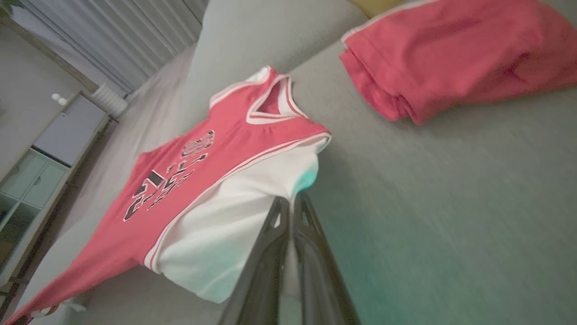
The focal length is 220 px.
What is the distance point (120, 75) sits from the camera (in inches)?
125.39

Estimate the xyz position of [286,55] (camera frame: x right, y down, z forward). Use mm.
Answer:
(-7, -276, 488)

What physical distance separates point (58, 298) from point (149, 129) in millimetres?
1968

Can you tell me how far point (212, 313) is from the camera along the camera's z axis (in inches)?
7.29

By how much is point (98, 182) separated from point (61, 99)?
4.375ft

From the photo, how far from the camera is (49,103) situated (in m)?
2.211

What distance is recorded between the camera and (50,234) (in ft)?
5.688

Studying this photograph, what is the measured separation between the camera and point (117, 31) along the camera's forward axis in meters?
2.811

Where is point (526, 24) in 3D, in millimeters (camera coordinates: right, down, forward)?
(167, -110, 144)

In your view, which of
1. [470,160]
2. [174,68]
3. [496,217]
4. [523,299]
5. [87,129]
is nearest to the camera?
[523,299]

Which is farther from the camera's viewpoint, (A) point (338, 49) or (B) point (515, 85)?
(A) point (338, 49)

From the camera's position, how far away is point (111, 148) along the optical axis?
7.215 feet

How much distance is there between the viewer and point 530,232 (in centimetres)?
12.1

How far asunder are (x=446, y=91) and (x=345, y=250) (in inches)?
5.33

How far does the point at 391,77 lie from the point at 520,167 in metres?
0.109

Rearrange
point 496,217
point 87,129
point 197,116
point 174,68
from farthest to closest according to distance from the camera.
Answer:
point 174,68
point 87,129
point 197,116
point 496,217

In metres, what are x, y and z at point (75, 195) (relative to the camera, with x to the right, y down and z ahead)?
(-1.957, 0.136, 1.964)

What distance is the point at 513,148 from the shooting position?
0.476 ft

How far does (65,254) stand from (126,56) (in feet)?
12.188

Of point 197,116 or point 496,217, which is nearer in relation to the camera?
point 496,217

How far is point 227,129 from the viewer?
29.4 cm

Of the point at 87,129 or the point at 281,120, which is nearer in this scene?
the point at 281,120

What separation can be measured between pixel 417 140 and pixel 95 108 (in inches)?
128.84
